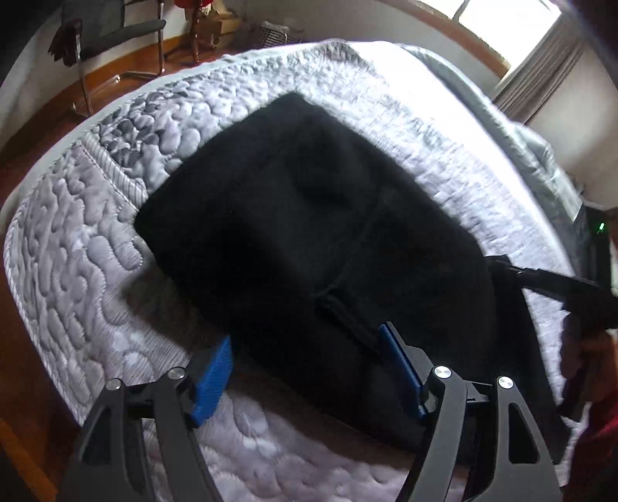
Say the depth of point (242, 100). (in centimeters)
=> 21.0 cm
Determine whether point (442, 185) is positioned farther from the camera than point (397, 358). True or false?
=> true
What margin of depth does point (370, 115) have over point (293, 120) in centimeters?
=> 15.9 cm
More than 20 cm between the camera and point (123, 327)? True or false?
=> false
What is the distance between the camera and point (209, 189) in centimeters?
=> 10.7 cm
What's the length of the vector from point (442, 185) to point (242, 100) in centimeters?
=> 26.8 cm
